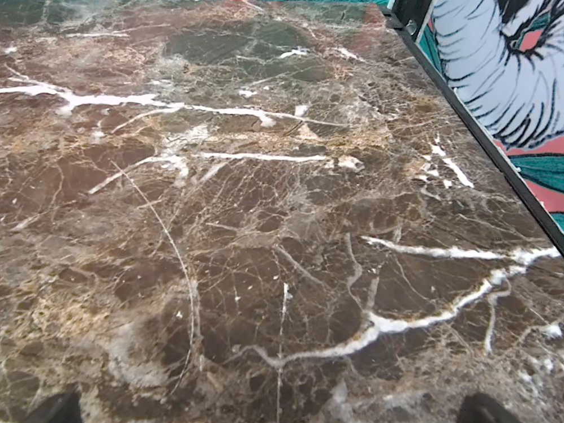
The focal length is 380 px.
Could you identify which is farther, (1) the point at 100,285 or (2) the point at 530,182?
(2) the point at 530,182

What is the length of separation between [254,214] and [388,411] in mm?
111

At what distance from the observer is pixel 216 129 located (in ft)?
0.83

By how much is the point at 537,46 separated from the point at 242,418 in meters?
0.34

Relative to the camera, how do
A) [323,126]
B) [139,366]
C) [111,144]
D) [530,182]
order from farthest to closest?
[530,182] → [323,126] → [111,144] → [139,366]

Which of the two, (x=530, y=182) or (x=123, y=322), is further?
(x=530, y=182)

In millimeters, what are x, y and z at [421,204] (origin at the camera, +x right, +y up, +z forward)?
(86, 4, 239)

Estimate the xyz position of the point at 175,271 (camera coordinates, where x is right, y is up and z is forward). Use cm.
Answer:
(-5.4, -2.8, 18.8)

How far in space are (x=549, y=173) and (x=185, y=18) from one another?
0.33 meters

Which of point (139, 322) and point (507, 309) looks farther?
point (507, 309)

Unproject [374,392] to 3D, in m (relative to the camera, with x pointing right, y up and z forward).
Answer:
(0.039, -0.073, 0.169)

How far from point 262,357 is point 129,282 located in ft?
0.24

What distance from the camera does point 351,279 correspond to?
201 millimetres

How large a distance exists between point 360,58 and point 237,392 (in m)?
0.27

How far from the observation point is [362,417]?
0.16 meters

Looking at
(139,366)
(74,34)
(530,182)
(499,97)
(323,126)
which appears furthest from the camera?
(499,97)

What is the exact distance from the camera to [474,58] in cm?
38.3

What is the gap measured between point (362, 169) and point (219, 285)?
0.12 meters

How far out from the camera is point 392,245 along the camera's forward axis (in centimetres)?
21.8

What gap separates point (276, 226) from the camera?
0.700 ft

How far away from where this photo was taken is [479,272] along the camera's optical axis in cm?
21.5

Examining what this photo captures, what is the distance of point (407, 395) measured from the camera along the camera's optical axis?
17.0 cm

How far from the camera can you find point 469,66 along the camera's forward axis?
0.39 m
